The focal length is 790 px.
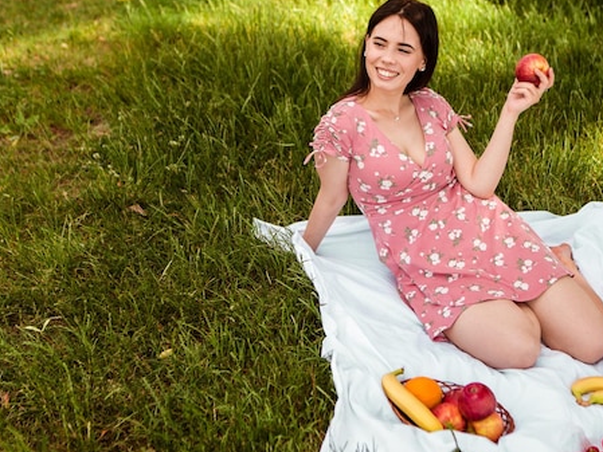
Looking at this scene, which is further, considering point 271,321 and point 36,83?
point 36,83

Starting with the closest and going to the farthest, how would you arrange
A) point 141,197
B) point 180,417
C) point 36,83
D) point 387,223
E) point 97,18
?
point 180,417
point 387,223
point 141,197
point 36,83
point 97,18

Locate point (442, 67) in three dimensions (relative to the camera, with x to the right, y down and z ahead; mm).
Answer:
(860, -966, 4824)

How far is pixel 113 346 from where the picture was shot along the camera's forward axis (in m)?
3.14

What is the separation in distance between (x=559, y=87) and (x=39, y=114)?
10.2 ft

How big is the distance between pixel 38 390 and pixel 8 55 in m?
3.44

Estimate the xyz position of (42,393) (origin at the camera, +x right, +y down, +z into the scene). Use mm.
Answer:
(-947, 613, 2880)

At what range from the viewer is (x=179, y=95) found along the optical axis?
15.0 feet

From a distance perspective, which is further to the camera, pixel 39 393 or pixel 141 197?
pixel 141 197

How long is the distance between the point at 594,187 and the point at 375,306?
4.76 ft

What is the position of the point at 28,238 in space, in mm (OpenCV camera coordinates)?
(-1312, 58, 3806)

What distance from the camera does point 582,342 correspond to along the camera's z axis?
10.2 feet

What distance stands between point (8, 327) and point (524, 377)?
2.08 metres

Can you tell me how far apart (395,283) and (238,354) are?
85cm

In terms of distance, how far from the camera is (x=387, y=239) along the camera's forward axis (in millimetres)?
3394

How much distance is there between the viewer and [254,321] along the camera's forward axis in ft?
10.7

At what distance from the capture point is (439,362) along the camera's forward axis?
309 centimetres

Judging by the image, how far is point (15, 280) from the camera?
3.48m

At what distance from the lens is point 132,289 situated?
3429 millimetres

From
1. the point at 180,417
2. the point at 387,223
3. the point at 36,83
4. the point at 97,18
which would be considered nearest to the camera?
the point at 180,417

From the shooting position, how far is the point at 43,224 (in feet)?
12.6

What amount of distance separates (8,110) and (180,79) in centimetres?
111
